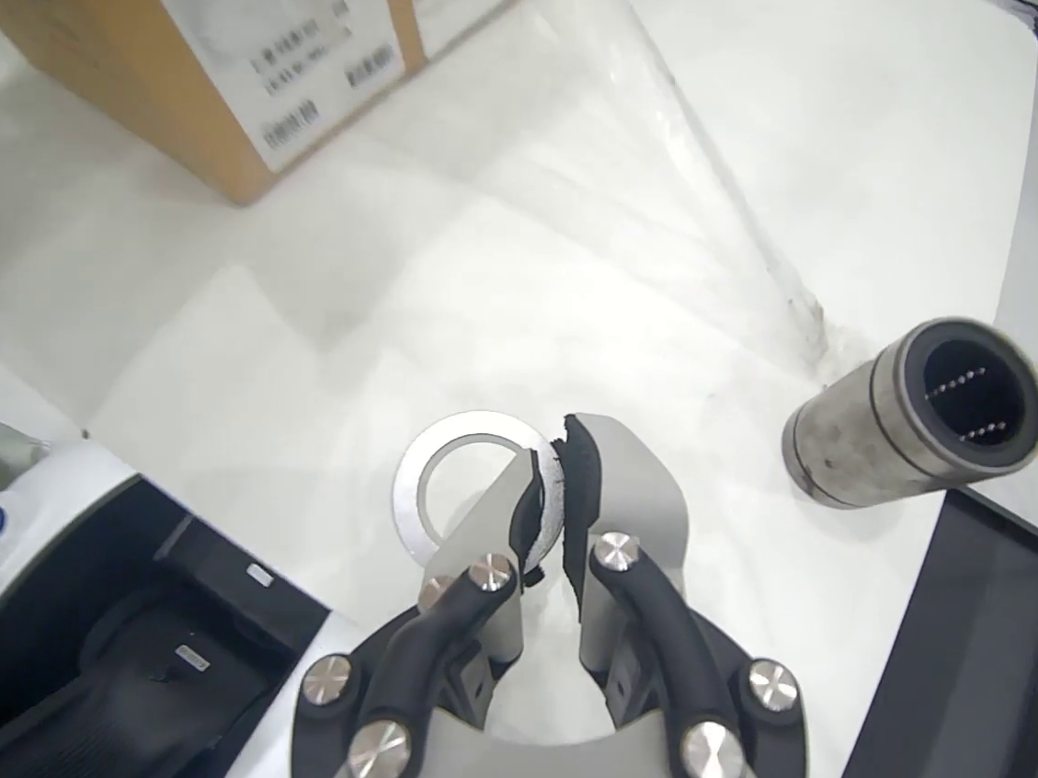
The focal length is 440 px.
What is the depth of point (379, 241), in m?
0.219
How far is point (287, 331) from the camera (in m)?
0.206
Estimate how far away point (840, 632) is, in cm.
17.1
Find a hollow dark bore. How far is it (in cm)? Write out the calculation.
Pixel: (979, 400)
Opposite edges: (931, 351), (1016, 434)
Size in the image = √((1016 - 931)² + (434 - 351)²) = 119 px
True size ≈ 3.6 cm
Distance from the camera = focal length × true size / size in the image = 440 × 3.6 / 119 = 13.3 cm
